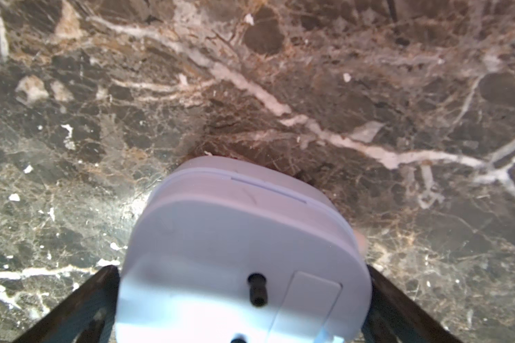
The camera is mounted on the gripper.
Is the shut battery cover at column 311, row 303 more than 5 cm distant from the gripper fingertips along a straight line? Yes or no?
no
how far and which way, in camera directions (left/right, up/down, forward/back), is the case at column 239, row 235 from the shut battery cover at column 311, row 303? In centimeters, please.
left by 2.5 cm, up by 2.3 cm and back by 0.4 cm
